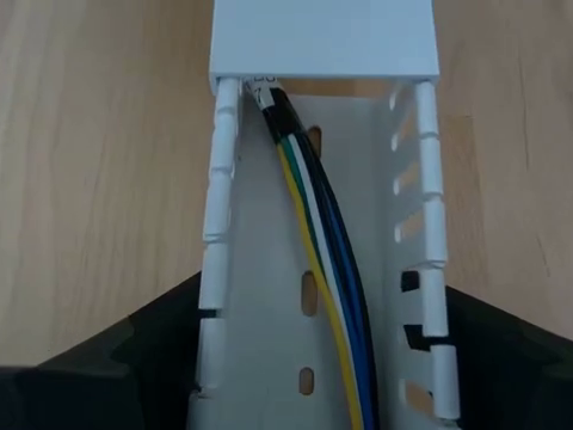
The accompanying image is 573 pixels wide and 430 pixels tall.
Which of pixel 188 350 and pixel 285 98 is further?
pixel 285 98

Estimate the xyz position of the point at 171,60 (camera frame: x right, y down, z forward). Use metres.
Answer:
(-0.041, -0.055, 0.137)

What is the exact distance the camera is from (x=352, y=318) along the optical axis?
100 millimetres

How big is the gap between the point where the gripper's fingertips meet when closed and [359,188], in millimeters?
34

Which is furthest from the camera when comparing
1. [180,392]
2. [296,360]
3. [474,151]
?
[474,151]

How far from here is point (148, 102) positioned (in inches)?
5.17

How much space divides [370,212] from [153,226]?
67 mm

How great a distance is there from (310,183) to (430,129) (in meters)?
0.033

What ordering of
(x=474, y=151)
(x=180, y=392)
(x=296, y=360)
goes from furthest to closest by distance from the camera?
(x=474, y=151) → (x=296, y=360) → (x=180, y=392)

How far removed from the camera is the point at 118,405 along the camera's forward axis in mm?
52

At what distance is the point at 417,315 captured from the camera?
0.087 meters

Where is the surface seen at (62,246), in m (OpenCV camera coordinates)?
(-0.068, 0.010, 0.116)

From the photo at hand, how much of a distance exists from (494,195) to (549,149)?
0.095 ft

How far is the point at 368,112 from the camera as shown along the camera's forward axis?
0.415ft

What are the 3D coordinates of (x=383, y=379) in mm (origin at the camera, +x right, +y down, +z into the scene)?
(26, 44, 104)

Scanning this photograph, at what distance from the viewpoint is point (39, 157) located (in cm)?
12.3

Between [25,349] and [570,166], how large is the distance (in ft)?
0.604

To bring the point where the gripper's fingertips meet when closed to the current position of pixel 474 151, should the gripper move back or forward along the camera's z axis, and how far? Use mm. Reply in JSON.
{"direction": "forward", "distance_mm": 25}

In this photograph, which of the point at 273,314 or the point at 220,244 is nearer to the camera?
the point at 220,244

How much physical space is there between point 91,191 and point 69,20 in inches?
2.67

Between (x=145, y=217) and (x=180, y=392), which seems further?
(x=145, y=217)

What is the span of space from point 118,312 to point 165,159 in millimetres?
50

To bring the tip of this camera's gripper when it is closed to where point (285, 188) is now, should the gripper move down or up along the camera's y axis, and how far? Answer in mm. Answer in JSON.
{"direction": "up", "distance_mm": 28}

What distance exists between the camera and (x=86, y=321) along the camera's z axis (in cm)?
11.0

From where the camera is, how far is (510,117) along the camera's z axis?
0.140m

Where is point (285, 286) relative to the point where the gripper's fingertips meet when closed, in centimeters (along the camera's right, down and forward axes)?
(-0.8, 0.1, 0.3)

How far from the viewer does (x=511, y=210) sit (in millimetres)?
130
